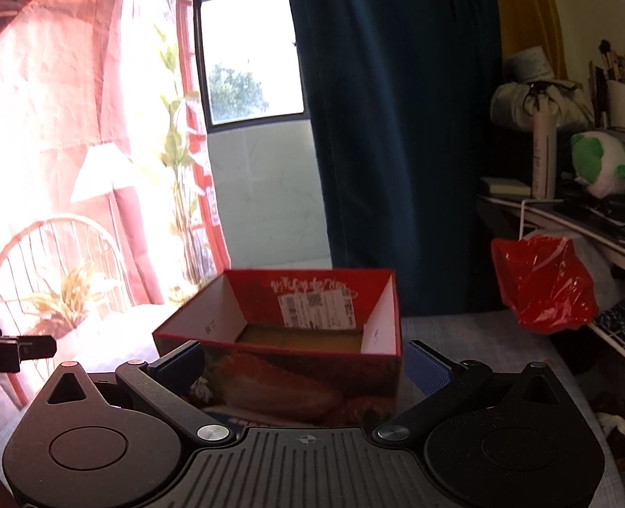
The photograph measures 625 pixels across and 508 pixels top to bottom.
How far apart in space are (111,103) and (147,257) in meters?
0.45

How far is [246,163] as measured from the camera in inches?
79.69

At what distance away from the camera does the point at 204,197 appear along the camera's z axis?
3.462 feet

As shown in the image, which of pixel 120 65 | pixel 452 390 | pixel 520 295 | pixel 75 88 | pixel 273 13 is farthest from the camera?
pixel 273 13

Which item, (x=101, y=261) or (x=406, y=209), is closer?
(x=406, y=209)

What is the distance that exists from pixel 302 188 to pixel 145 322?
1.63 metres

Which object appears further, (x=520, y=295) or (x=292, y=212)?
(x=292, y=212)

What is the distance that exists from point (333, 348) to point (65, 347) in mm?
579

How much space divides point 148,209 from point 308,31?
629 mm

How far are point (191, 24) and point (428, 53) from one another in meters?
0.96

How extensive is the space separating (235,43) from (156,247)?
1.79m

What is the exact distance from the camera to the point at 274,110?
2.00 meters

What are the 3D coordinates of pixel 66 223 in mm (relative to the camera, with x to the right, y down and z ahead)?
(-530, -75, 507)

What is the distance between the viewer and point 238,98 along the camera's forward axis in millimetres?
1941

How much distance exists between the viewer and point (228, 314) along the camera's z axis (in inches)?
20.76

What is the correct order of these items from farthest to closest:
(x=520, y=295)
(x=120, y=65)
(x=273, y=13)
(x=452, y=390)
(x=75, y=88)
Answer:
(x=273, y=13), (x=120, y=65), (x=75, y=88), (x=520, y=295), (x=452, y=390)

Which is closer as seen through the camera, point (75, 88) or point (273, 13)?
point (75, 88)

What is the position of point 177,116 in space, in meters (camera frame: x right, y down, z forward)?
(-0.438, -0.457, 0.868)

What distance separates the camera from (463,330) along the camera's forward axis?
514 mm

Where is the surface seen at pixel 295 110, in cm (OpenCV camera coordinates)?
(-11.9, -102.2, 201.8)

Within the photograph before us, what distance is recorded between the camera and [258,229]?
7.173ft

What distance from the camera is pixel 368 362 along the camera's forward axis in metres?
0.29

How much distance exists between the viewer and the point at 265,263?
2276 mm
